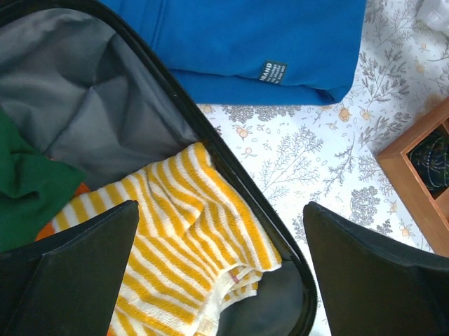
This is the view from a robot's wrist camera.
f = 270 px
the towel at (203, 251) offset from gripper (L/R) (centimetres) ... left: 2.1
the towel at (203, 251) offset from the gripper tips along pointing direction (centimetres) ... 4.6
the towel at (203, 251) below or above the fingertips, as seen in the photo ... below
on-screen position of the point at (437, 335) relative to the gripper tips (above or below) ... below
